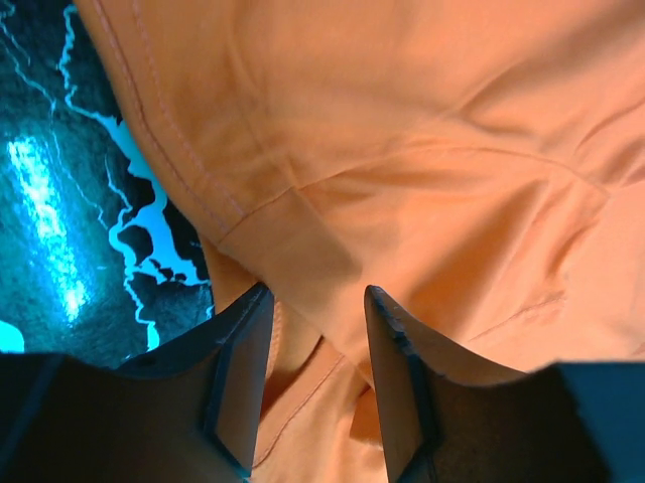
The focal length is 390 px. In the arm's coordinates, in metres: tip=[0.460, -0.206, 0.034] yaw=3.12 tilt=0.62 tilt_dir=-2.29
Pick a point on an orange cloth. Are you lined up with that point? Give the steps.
Orange cloth: at (437, 151)
Going straight down, the gripper lands at: (313, 289)
Error right in the picture ≈ 0.056 m
Error up in the picture ≈ 0.049 m
Picture right, in the arm's axes = (cos(yaw), sin(yaw)) = (cos(3.12), sin(3.12)) = (-1.000, 0.022)
Picture up, in the arm's axes = (-sin(yaw), cos(yaw)) = (-0.022, -1.000)
Move = error right × picture right + error up × picture up = 0.056 × (-1.000, 0.022) + 0.049 × (-0.022, -1.000) = (-0.057, -0.048) m
Target = tip + move = (0.460, -0.206) + (-0.057, -0.048) = (0.403, -0.254) m
Distance to move = √((-0.057)² + (-0.048)²) = 0.075 m
Lined up (within 0.02 m)? 0.075 ≥ 0.02, so no
